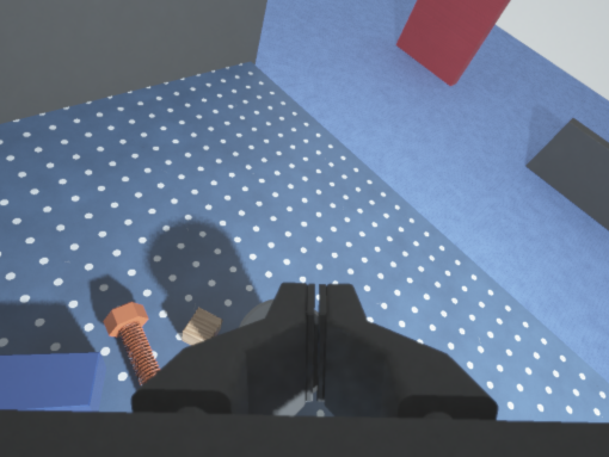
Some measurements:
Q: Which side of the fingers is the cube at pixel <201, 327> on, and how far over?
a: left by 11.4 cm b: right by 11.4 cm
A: a: left by 11.4 cm
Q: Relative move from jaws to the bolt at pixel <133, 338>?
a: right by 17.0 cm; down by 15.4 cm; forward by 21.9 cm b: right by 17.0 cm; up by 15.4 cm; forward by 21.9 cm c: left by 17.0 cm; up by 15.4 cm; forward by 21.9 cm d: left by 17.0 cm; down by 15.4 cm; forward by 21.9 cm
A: d: left by 17.0 cm; down by 15.4 cm; forward by 21.9 cm
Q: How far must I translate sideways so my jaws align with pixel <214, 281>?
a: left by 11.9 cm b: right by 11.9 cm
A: a: left by 11.9 cm
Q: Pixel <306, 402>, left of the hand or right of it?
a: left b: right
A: a: left
